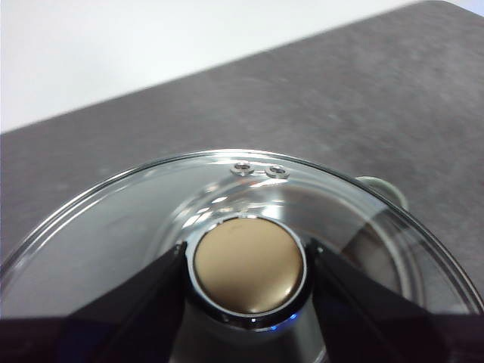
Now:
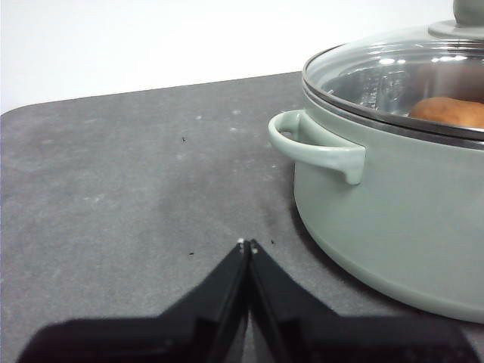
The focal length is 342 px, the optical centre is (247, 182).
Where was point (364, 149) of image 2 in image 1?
out of view
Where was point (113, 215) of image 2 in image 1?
out of view
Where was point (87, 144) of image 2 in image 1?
out of view
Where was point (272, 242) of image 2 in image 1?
out of view
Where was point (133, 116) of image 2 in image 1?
out of view
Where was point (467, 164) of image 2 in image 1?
out of view
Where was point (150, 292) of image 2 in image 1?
out of view
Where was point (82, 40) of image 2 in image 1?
out of view
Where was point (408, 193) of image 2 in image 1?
out of view
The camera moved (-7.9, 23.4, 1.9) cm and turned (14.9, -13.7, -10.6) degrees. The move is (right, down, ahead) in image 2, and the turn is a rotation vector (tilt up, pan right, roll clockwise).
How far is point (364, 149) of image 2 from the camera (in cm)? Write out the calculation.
Match in image 1: out of view, so can't triangulate
Depth ≈ 19.2 cm
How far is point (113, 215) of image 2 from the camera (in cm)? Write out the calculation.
Match in image 1: out of view, so can't triangulate
Depth ≈ 35.1 cm
